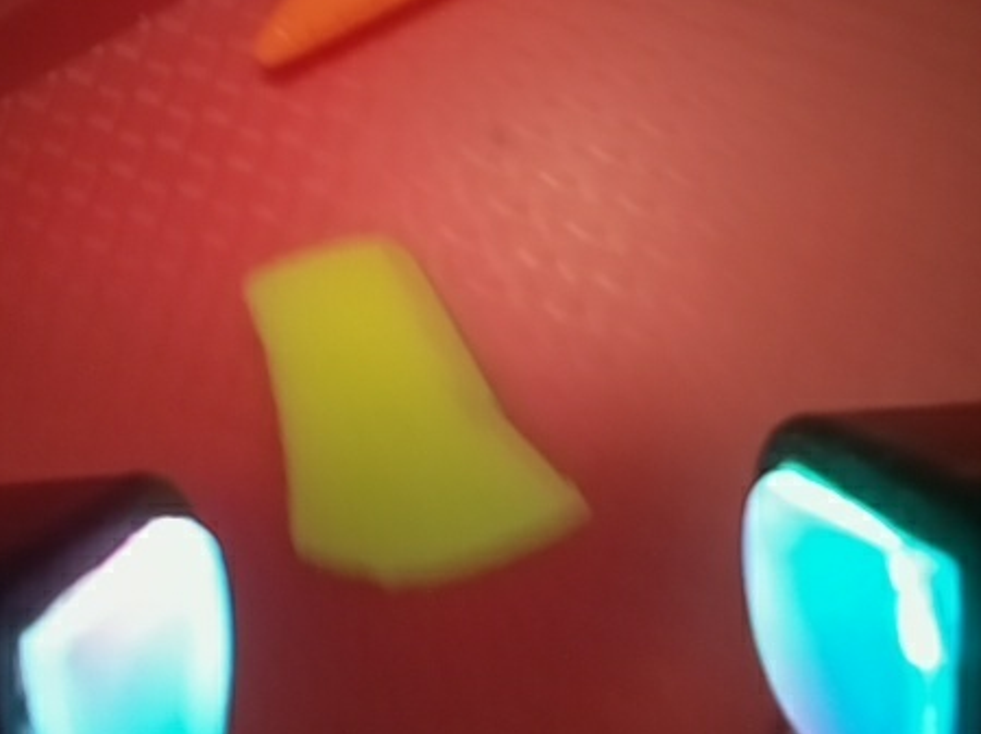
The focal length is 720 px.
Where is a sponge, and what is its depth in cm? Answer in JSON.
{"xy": [417, 488], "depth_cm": 11.1}
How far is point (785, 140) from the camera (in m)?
0.147
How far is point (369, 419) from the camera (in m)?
0.111
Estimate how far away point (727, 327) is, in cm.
14.4
